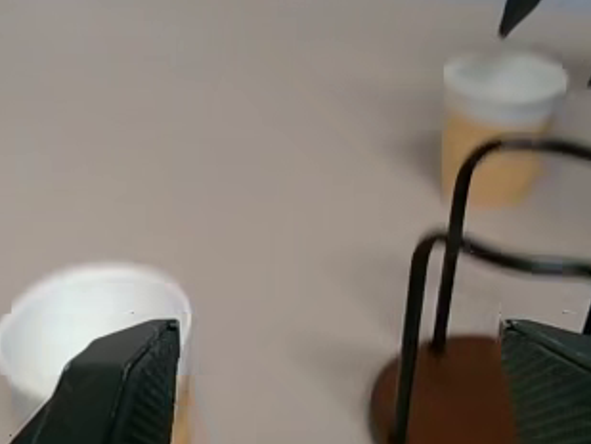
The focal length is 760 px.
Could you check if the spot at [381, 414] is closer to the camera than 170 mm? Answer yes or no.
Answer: No
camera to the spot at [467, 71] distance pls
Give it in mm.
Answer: 489 mm
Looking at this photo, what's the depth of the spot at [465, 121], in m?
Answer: 0.457 m
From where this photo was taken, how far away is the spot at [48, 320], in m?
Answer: 0.304 m
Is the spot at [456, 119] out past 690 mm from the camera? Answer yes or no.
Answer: No
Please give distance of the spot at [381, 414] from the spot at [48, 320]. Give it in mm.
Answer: 151 mm
